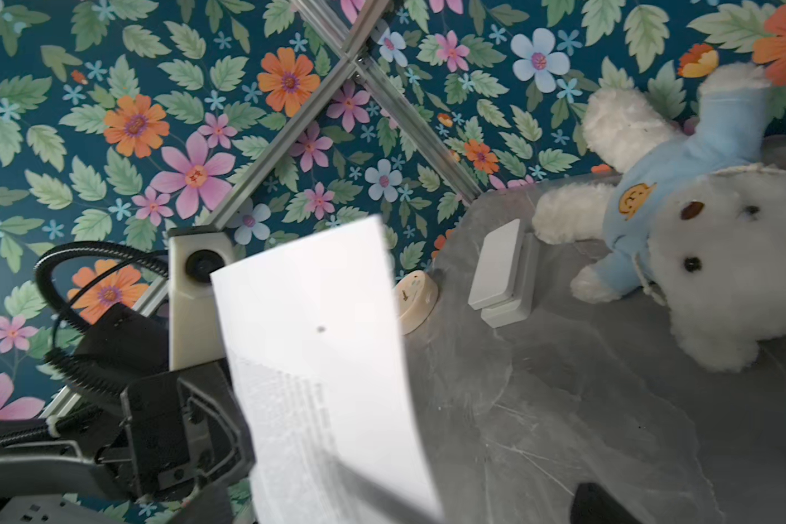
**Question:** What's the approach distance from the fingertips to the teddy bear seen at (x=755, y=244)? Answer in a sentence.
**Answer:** The forward offset of the teddy bear seen at (x=755, y=244) from the gripper's fingertips along the gripper's pointing direction is 7 in.

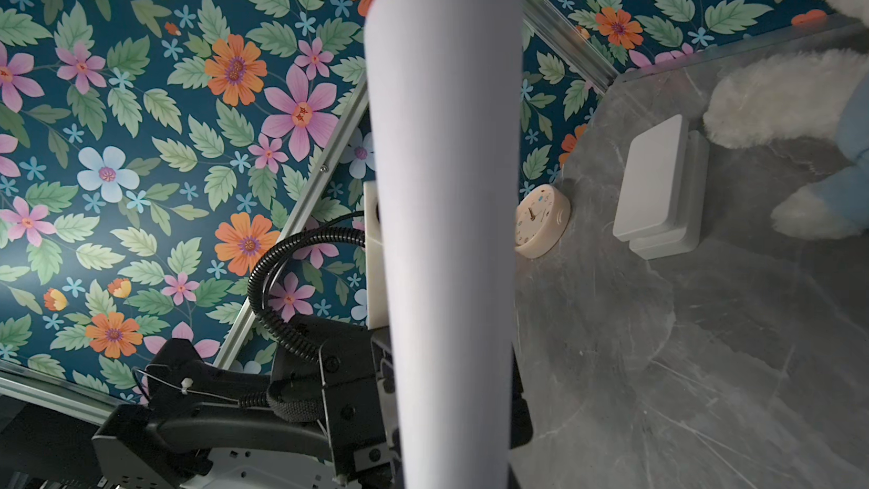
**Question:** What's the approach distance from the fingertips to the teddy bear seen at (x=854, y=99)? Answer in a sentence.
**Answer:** The forward offset of the teddy bear seen at (x=854, y=99) from the gripper's fingertips along the gripper's pointing direction is 8 in.

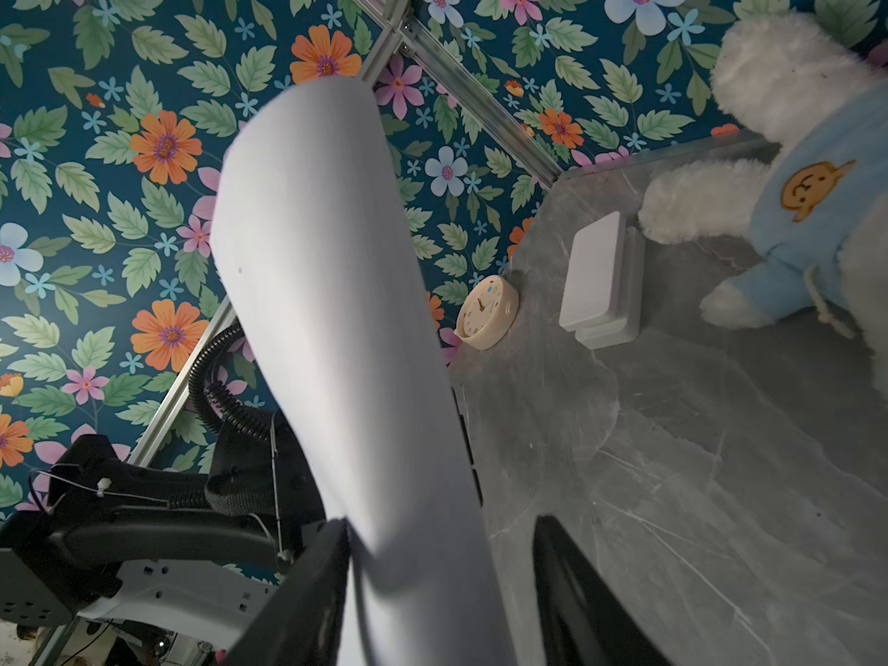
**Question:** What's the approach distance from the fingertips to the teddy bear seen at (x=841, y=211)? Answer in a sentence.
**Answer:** The forward offset of the teddy bear seen at (x=841, y=211) from the gripper's fingertips along the gripper's pointing direction is 7 in.

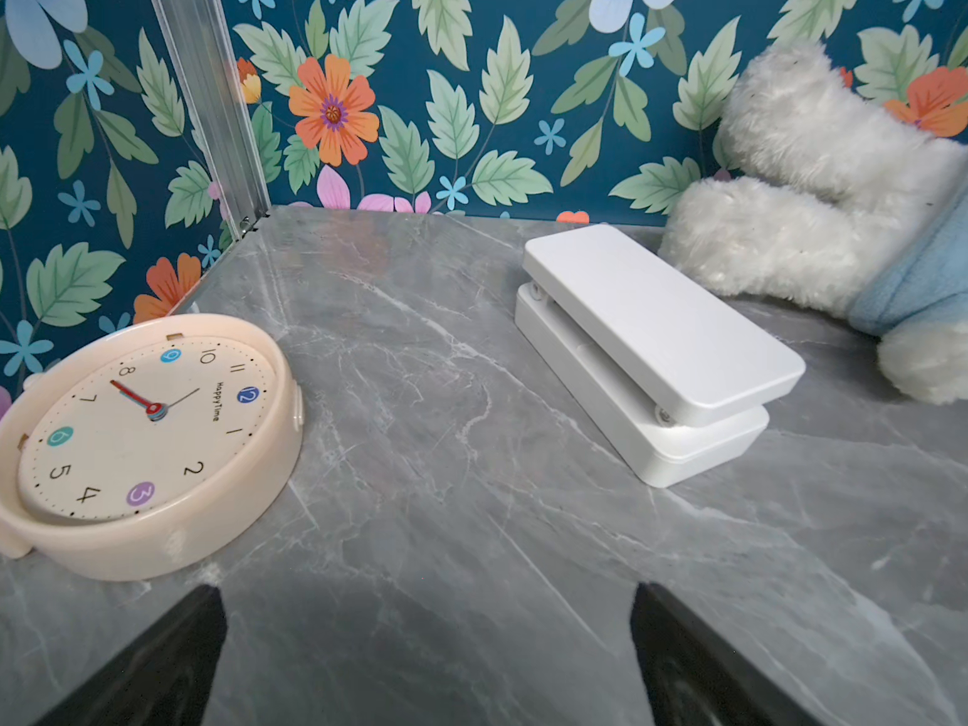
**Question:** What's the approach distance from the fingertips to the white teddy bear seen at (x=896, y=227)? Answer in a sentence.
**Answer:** The forward offset of the white teddy bear seen at (x=896, y=227) from the gripper's fingertips along the gripper's pointing direction is 7 in.

